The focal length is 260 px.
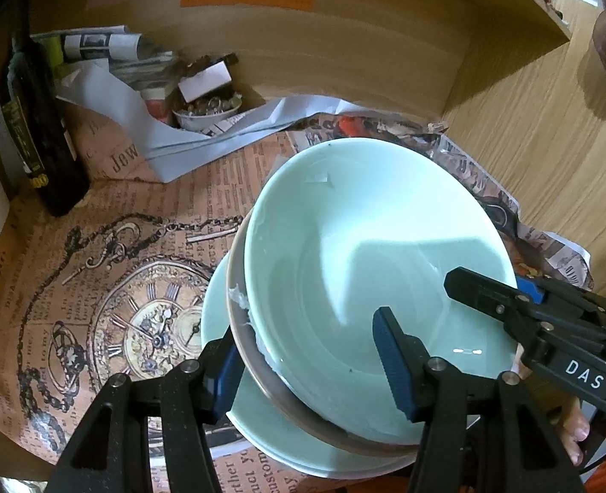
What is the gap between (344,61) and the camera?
14.04 inches

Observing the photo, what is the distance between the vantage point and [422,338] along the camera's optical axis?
0.432 feet

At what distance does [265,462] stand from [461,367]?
128 millimetres

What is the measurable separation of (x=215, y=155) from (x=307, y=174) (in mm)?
224

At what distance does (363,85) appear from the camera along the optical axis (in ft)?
1.30

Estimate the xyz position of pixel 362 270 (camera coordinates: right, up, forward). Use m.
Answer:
(0.034, -0.013, 0.145)

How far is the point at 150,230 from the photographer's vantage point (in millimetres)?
210

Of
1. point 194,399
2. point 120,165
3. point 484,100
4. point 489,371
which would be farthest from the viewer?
point 484,100

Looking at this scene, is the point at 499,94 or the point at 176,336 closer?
the point at 176,336

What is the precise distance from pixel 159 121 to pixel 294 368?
0.34 meters

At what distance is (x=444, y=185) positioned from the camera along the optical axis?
0.14m

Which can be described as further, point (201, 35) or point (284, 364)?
point (201, 35)

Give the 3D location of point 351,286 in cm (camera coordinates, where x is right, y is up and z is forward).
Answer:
(2.6, -2.2, 13.9)

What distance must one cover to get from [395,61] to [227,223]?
40.3cm

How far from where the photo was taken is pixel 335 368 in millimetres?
111

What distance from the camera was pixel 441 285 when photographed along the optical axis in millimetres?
144

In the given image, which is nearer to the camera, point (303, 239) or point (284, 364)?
point (284, 364)

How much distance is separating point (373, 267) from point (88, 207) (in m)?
0.29

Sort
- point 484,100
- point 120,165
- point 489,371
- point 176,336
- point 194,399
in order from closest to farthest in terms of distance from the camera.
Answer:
point 194,399
point 489,371
point 176,336
point 120,165
point 484,100

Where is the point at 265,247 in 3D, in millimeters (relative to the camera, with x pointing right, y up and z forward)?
(-15, 0, 103)

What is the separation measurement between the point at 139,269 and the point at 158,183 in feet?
0.38

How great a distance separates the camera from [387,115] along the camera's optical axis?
446 mm

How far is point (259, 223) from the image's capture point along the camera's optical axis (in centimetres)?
9.7
